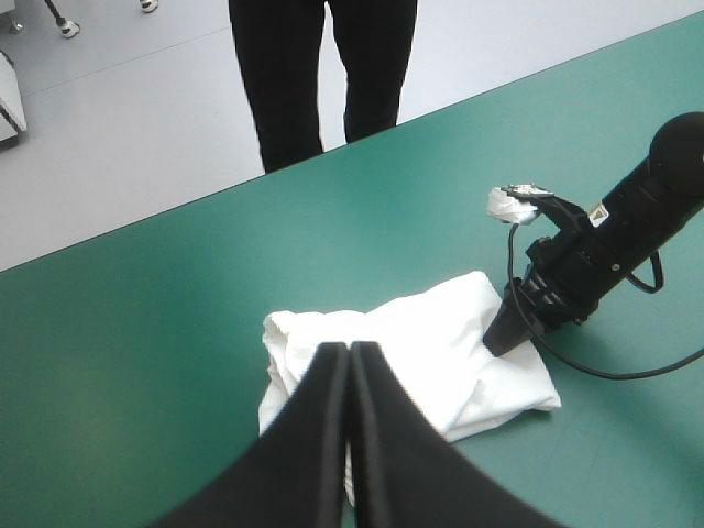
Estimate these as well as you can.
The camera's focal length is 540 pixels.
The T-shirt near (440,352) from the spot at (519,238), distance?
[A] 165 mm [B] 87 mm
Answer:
[A]
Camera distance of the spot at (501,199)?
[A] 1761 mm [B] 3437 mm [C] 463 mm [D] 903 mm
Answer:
[C]
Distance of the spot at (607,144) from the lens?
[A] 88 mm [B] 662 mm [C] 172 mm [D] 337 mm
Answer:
[B]
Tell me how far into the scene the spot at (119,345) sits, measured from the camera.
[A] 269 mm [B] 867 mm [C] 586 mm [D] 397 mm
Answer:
[C]
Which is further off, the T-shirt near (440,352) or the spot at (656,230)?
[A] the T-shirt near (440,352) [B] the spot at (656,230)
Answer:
[A]
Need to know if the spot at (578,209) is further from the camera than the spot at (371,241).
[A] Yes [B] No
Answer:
[B]
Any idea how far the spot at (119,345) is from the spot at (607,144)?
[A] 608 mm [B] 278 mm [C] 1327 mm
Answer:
[A]
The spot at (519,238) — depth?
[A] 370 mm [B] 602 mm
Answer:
[B]
